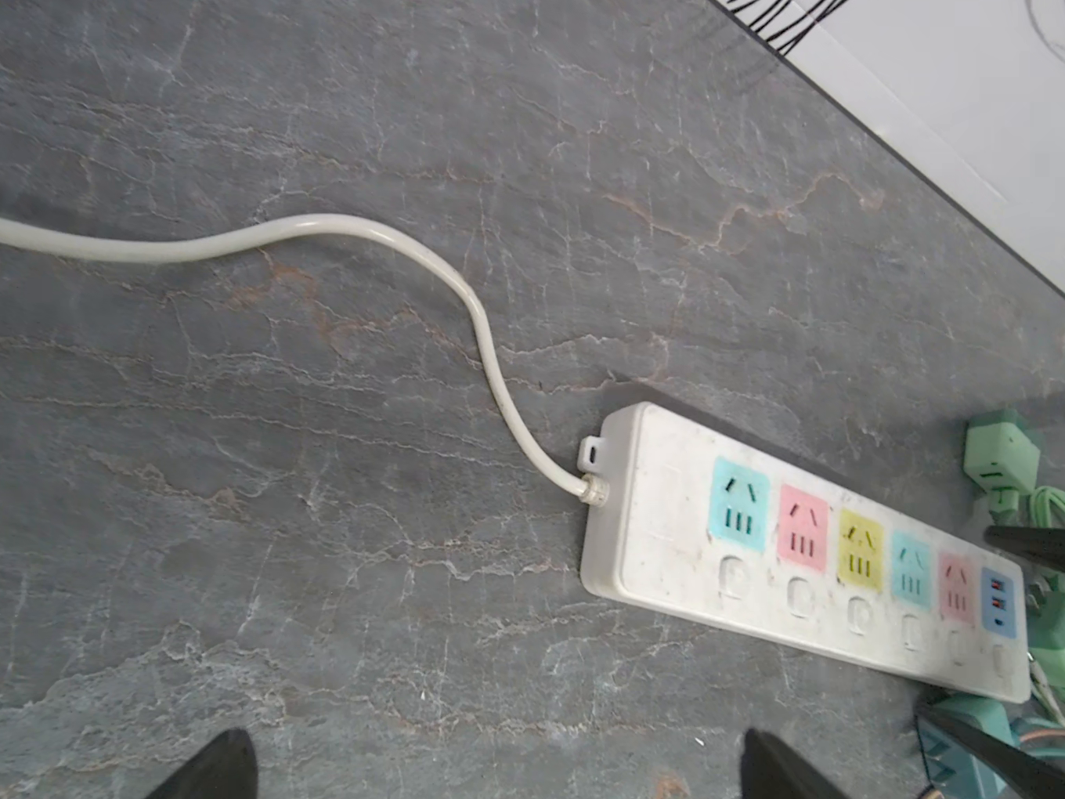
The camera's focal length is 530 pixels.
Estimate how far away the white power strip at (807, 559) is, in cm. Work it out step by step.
True span ~ 8.0 cm
Endpoints: (785, 643), (828, 481)
Span in the image = sqrt((828 - 785)**2 + (643 - 481)**2) = 168 px
Depth = focal length * true span / span in the image = 530 * 8.0 / 168 = 25.2 cm
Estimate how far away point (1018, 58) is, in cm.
37.5
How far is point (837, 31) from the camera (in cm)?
38.5
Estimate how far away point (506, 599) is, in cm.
21.7
